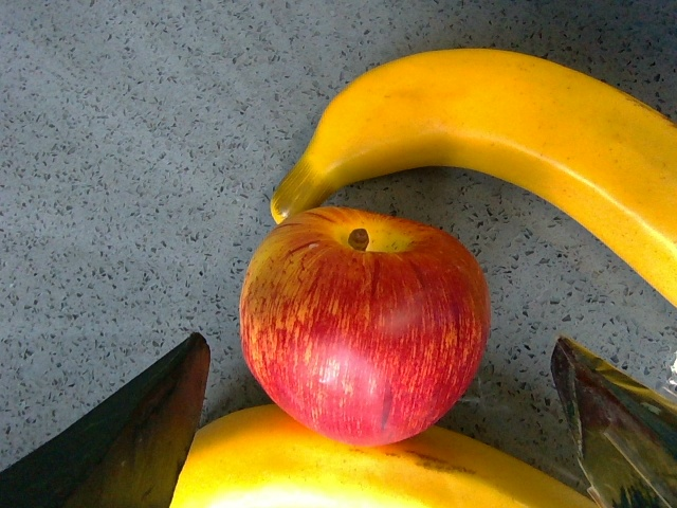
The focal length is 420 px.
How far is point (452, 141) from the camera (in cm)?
14.9
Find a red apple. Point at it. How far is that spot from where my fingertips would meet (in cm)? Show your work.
Where the fingertips would meet: at (375, 349), depth: about 10.2 cm
Red apple: at (365, 338), depth: about 10.0 cm
Forward = object depth - fingertip depth = 10.0 - 10.2 = -0.2 cm
Right of the fingertips: about -0.2 cm
Down from the fingertips: about -0.3 cm
Straight-line distance = sqrt(forward^2 + right^2 + down^2) = sqrt((-0.2)^2 + (-0.2)^2 + (-0.3)^2) = 0.4 cm
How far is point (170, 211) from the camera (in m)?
0.197
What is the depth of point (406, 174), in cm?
18.1
